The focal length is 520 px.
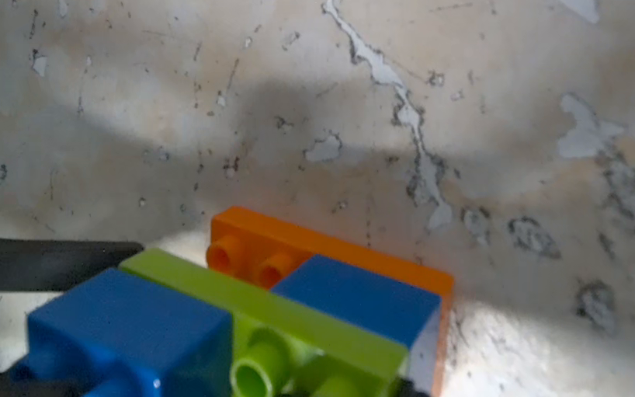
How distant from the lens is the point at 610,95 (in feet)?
0.289

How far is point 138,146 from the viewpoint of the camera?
0.479ft

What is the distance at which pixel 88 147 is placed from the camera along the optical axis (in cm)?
15.6

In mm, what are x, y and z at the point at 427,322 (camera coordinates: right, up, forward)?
(20, -20, 98)

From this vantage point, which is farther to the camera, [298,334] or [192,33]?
[192,33]

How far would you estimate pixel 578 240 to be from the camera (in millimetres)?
98

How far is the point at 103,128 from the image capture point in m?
0.151

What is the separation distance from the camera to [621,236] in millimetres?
94

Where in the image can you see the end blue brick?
[134, 332]

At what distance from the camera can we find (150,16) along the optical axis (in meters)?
0.131

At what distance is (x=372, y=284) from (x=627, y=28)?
63 mm

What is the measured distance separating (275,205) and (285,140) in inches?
0.62

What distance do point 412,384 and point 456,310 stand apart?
0.075 feet

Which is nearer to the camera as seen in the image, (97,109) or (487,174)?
(487,174)

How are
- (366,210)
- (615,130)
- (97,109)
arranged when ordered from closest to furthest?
1. (615,130)
2. (366,210)
3. (97,109)

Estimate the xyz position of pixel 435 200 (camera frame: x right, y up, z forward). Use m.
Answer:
(0.025, 0.000, 0.109)

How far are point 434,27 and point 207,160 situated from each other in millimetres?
66

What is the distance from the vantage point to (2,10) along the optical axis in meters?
0.158
